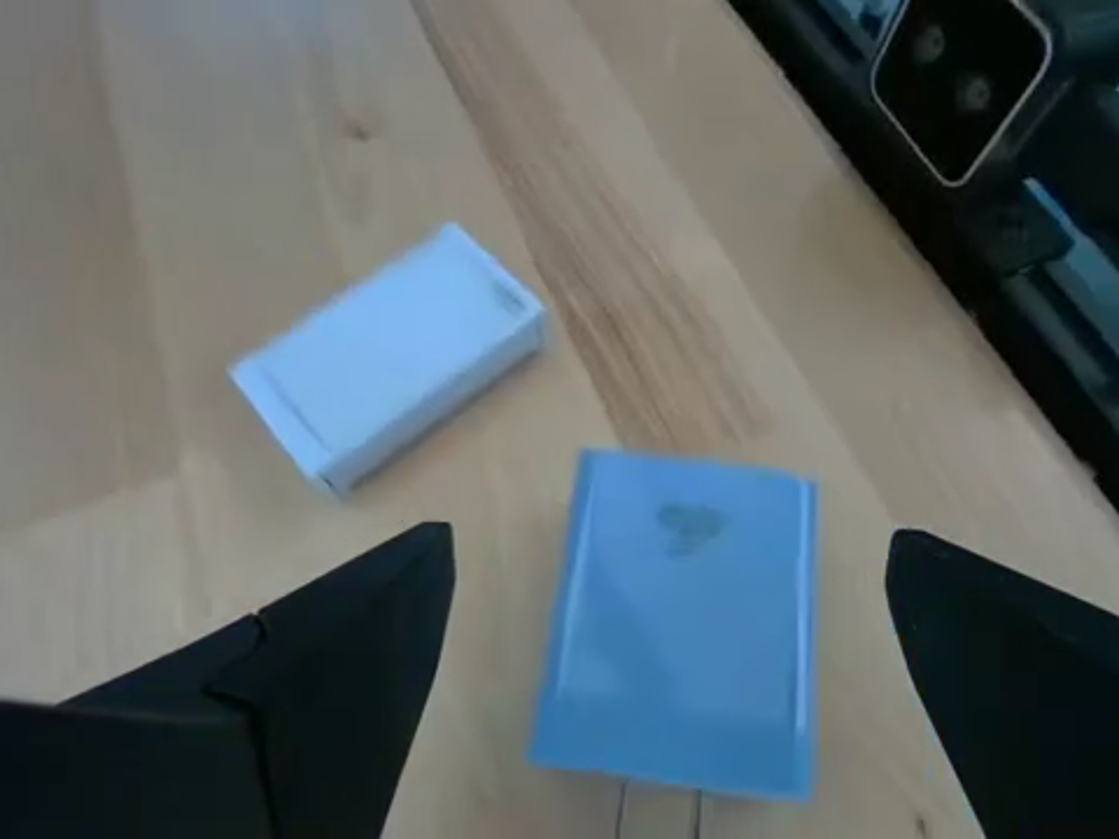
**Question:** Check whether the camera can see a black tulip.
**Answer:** No

